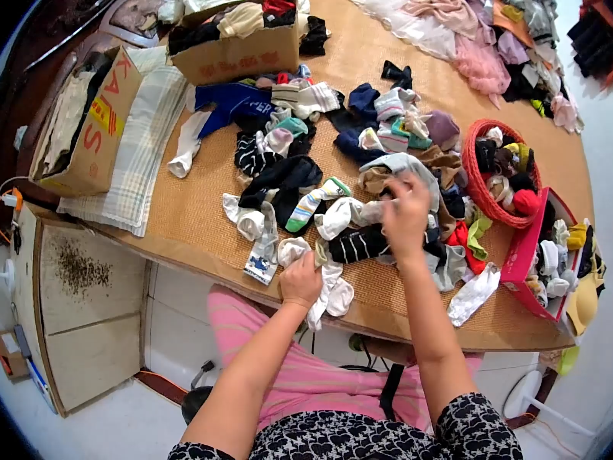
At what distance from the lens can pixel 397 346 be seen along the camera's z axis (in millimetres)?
700

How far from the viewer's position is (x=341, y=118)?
0.541 meters

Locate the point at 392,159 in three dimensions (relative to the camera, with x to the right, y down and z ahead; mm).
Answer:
(171, -140, 436)

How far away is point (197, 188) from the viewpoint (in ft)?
1.726

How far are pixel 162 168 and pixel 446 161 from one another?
72.5 cm

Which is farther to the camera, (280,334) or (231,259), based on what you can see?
(231,259)

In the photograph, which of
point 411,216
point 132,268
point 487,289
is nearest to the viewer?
point 411,216

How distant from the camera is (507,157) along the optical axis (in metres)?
0.404

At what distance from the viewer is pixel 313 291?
46.8cm

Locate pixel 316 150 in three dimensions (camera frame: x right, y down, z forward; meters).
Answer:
(0.022, -0.186, 0.532)

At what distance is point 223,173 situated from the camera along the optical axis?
533 mm

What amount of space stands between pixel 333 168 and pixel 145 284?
103.6cm

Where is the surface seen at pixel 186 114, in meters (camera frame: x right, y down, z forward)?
(-0.363, -0.343, 0.581)

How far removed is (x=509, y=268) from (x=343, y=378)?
1.586 ft

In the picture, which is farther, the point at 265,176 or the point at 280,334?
the point at 265,176

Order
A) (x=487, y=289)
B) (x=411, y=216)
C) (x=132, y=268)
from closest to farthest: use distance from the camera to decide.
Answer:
(x=411, y=216), (x=487, y=289), (x=132, y=268)

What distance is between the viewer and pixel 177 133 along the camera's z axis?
1.868ft

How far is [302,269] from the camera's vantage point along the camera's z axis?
45.2 cm

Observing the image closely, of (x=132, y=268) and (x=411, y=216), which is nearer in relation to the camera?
(x=411, y=216)

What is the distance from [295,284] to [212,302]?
225 millimetres

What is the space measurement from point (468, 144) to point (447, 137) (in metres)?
0.068

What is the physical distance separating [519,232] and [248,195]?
28.44 inches

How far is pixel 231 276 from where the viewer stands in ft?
1.597
